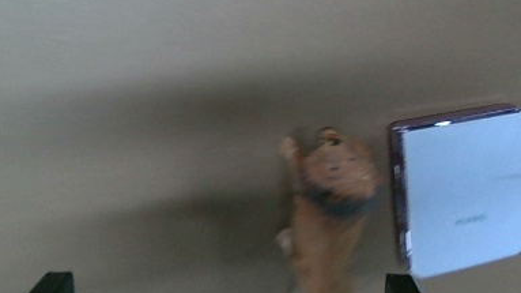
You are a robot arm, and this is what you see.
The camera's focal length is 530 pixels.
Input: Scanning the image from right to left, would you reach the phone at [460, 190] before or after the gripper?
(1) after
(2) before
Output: 2
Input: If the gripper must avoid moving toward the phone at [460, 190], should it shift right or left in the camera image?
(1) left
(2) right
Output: 1
